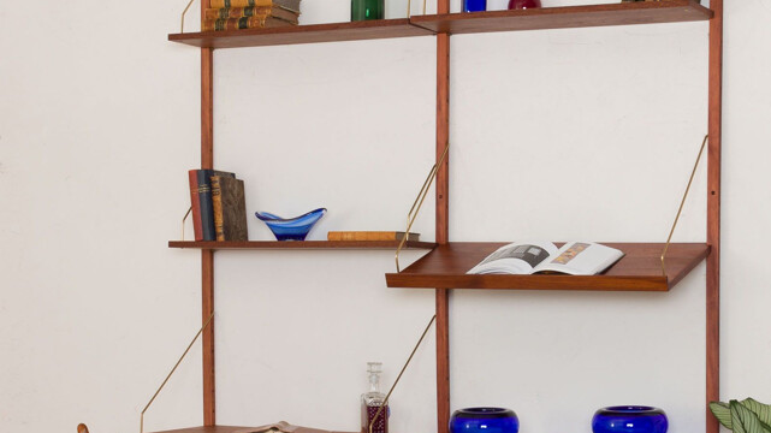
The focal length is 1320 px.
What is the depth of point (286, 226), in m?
4.059
